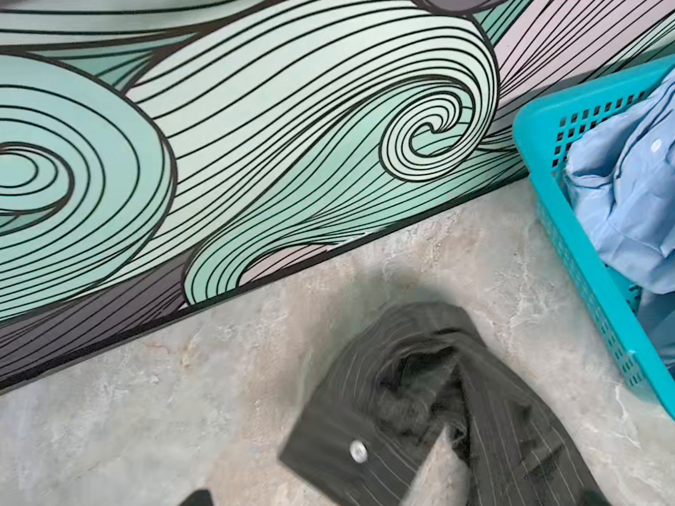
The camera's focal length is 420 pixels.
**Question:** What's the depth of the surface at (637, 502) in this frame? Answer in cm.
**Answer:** 28.2 centimetres

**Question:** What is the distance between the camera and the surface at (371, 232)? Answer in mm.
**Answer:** 447 millimetres

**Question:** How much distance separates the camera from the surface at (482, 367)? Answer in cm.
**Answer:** 31.5 centimetres

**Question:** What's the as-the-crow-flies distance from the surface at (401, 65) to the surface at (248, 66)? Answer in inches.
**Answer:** 4.3 inches

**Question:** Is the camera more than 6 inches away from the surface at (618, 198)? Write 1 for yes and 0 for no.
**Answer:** 1

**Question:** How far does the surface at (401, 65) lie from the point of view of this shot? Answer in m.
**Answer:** 0.312 metres

